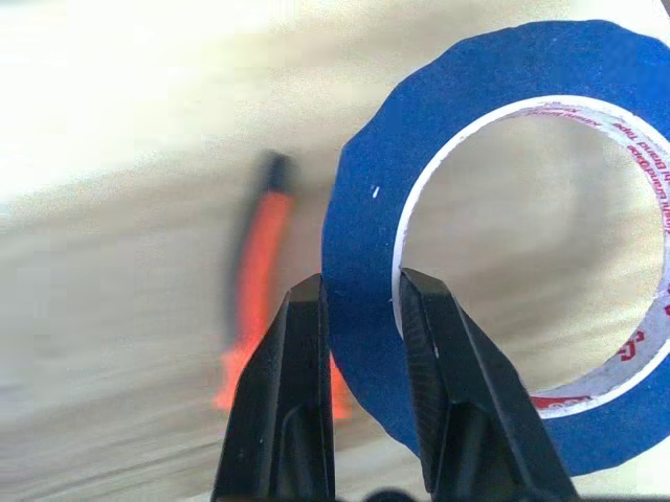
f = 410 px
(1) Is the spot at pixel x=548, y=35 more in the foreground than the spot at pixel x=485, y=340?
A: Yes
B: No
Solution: B
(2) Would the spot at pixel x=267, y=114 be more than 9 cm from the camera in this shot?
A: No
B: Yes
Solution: B
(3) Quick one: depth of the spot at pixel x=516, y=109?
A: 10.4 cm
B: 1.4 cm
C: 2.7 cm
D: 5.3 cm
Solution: A
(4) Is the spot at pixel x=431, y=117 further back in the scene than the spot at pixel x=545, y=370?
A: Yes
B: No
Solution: B
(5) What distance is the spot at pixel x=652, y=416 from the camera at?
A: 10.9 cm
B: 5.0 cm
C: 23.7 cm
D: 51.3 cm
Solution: A
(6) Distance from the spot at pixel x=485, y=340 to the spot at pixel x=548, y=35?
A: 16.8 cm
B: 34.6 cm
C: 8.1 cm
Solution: C
